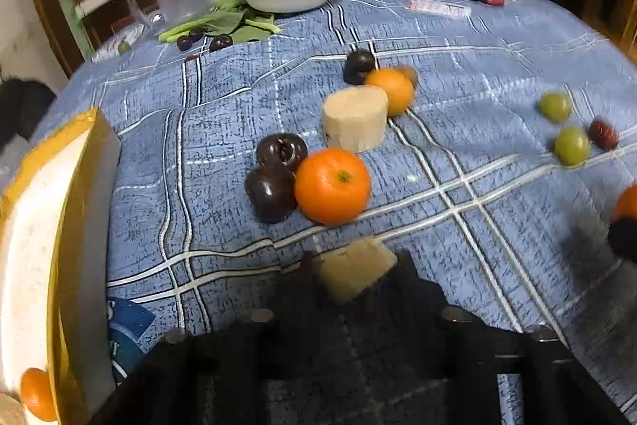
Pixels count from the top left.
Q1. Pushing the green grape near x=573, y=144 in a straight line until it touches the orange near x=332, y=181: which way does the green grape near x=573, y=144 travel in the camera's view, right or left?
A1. left

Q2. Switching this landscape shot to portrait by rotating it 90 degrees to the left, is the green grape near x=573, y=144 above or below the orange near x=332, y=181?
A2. above

